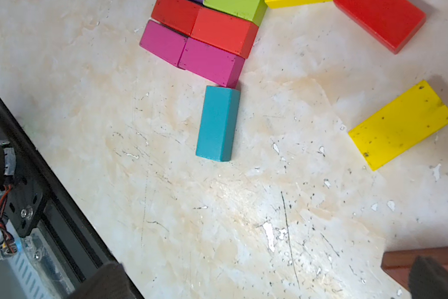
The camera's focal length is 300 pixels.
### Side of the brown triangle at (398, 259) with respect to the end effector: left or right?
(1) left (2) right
2

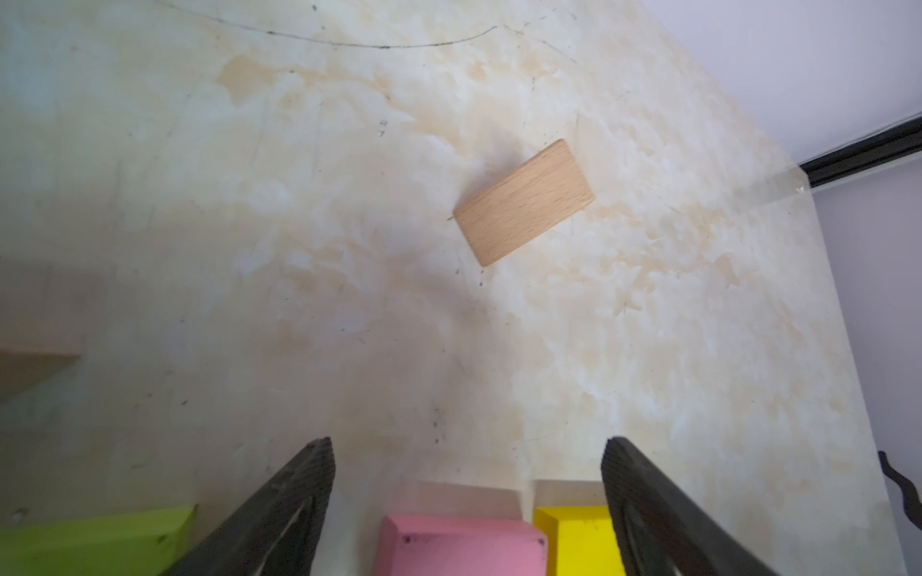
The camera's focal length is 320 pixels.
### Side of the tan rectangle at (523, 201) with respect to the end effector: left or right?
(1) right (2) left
1

